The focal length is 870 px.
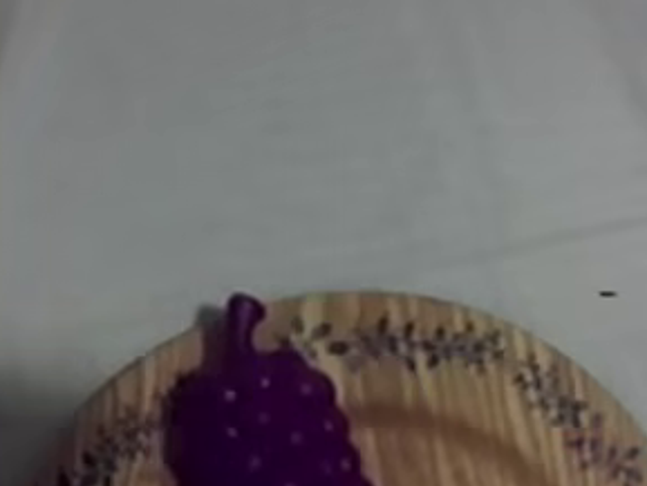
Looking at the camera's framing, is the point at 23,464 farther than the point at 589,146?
No

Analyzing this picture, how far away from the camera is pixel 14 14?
461mm

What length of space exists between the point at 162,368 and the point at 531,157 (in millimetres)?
243

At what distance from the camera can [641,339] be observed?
0.45 meters

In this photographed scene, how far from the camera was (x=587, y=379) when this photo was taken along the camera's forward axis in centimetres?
44.1

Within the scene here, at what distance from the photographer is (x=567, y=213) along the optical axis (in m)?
0.48

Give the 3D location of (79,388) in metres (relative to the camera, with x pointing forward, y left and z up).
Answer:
(0.395, 0.115, -0.069)

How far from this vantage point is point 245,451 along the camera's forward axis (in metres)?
0.38

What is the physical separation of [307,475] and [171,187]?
164 millimetres

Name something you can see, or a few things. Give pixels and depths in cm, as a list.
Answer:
- grapes [274, 442]: 38.1 cm

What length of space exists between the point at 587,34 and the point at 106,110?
1.014ft

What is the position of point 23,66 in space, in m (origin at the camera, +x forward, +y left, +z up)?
(0.450, 0.163, 0.099)

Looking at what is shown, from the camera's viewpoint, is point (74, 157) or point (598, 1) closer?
point (74, 157)

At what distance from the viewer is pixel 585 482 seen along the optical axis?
0.42 m

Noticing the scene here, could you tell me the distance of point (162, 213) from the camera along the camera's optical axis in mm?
436

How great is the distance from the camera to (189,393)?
1.293 feet

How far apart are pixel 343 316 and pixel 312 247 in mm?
41

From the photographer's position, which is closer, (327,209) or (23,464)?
(23,464)
